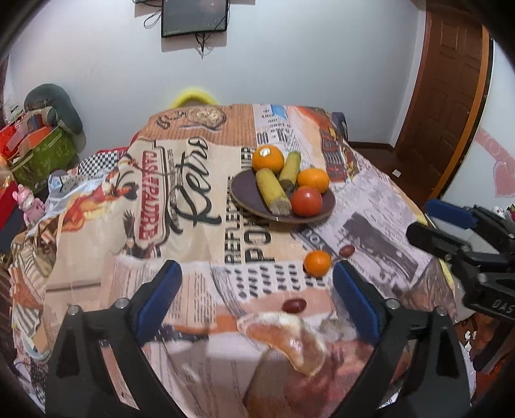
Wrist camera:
How wide must the gripper open to fit around the red tomato (millimetres)?

I'd estimate 49 millimeters.

What's the depth of the large peeled fruit segment @ 286,332 in this frame (millimetres)?

Depth: 182 millimeters.

Depth of the dark purple plate from the viewer (millimetres)?

About 352 millimeters.

